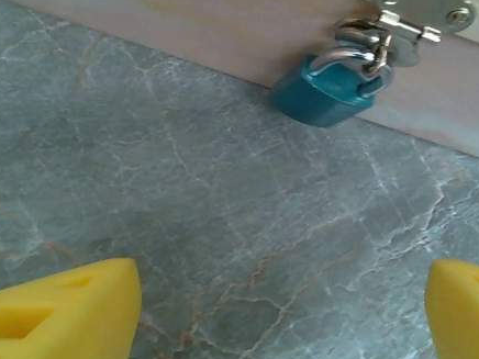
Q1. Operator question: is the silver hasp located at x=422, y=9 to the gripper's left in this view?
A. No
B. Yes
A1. A.

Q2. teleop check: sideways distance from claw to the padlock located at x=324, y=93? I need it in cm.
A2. 1 cm to the right

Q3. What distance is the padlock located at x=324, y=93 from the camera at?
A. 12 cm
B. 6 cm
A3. A.

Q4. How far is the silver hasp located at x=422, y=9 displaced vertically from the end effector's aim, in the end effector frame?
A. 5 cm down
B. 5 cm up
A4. B.

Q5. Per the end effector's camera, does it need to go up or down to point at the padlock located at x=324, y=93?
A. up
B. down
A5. A.

